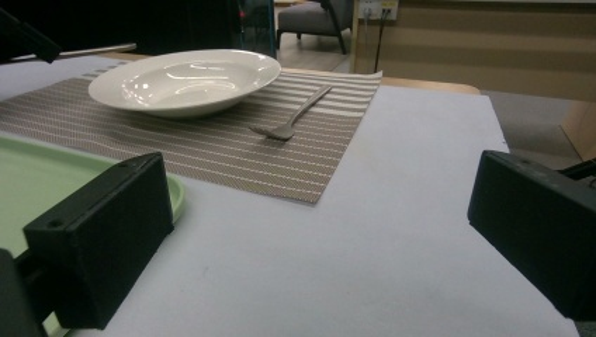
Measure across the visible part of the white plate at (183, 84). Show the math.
True span ≈ 19.1 cm
Opposite edges: (90, 95), (278, 74)
Span in pixels = √((278 − 90)² + (95 − 74)²) = 189 px
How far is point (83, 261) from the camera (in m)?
0.058
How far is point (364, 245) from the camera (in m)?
0.182
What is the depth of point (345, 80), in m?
0.432
